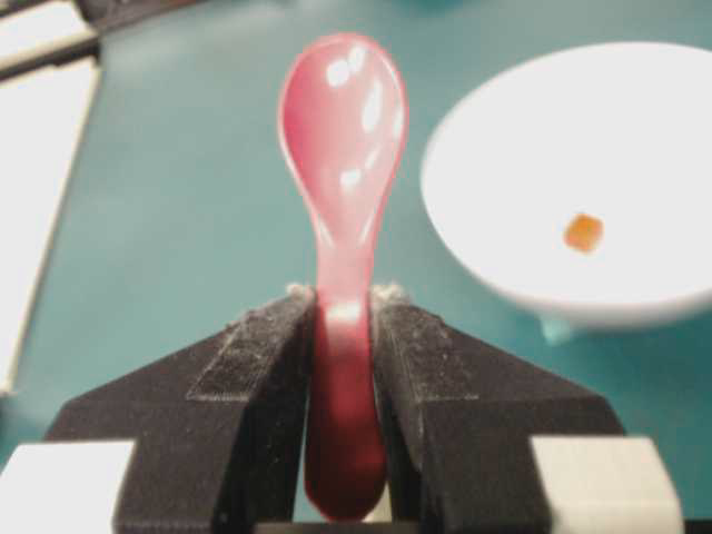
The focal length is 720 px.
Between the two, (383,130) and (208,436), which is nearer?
(208,436)

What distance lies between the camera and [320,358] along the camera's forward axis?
0.453ft

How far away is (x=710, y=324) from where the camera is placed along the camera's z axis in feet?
1.039

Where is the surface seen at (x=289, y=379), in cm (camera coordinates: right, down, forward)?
(-1.0, 1.6, 11.4)

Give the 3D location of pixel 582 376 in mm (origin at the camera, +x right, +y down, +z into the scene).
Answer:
(101, 44, 317)

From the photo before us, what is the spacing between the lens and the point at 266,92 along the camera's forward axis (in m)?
0.580

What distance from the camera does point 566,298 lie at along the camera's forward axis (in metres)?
0.266

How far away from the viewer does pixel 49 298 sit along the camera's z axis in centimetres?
47.6

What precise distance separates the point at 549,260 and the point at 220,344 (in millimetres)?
273

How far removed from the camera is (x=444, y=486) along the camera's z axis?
7.5 cm

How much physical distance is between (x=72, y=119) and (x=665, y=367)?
541mm

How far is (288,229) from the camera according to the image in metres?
0.449

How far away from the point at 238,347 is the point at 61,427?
0.116 ft

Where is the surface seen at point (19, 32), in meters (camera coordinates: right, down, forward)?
(-0.330, -0.243, 0.716)

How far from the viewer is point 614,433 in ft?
0.254

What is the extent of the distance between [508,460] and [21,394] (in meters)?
0.402

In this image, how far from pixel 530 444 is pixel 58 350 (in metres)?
0.410

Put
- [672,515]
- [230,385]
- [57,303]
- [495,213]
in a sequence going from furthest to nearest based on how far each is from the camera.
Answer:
[57,303]
[495,213]
[230,385]
[672,515]

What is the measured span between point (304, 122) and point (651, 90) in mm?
252

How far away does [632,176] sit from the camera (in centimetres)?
37.0

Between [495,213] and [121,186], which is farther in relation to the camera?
[121,186]

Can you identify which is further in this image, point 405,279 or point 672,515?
point 405,279

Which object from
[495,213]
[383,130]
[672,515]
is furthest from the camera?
[495,213]
